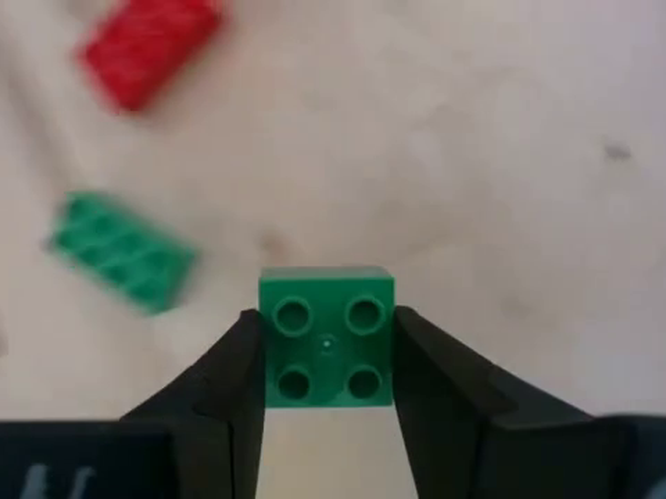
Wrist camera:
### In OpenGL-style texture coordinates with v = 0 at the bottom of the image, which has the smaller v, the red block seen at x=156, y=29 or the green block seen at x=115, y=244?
the green block

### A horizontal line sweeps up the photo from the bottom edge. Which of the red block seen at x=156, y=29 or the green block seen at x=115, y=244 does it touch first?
the green block

